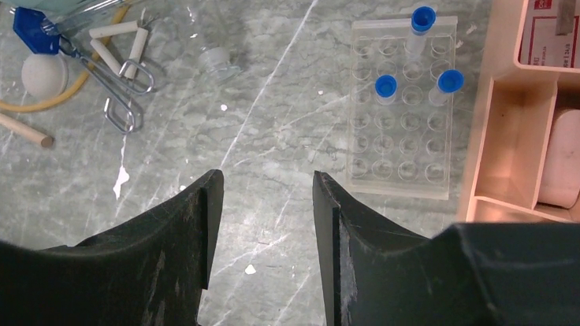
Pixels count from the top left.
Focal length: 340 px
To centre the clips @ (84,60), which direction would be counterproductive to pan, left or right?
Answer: right
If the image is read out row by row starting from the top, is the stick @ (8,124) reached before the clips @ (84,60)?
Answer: no
